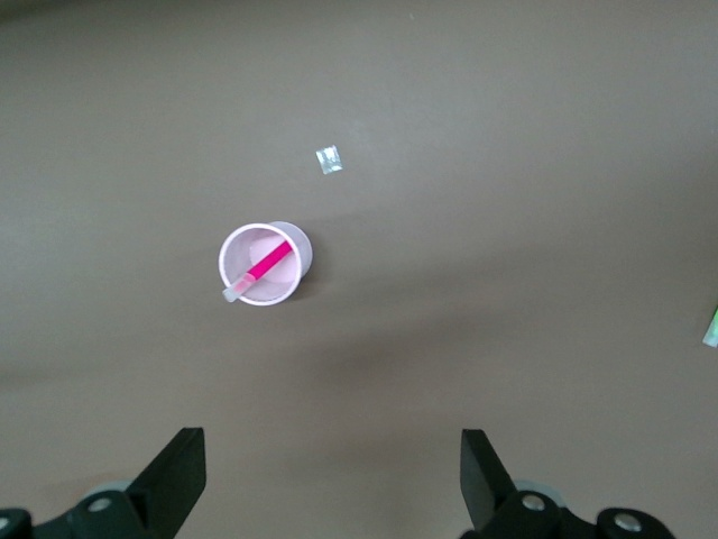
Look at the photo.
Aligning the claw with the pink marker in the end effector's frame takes 127 millimetres left and 17 millimetres up.
